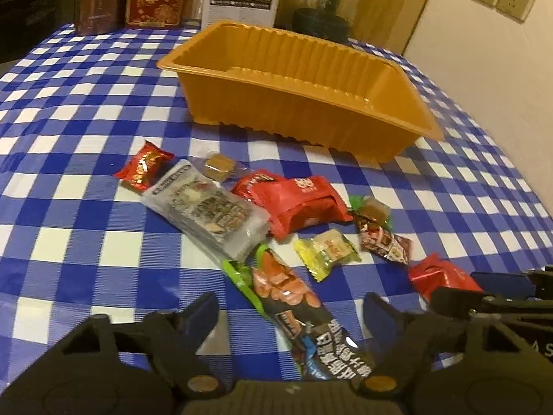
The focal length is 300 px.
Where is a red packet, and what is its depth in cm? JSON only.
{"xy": [295, 203], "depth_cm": 21.0}
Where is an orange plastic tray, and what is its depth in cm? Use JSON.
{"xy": [373, 115], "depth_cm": 24.1}
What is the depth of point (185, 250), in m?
0.189
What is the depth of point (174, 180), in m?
0.200
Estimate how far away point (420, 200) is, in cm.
28.7
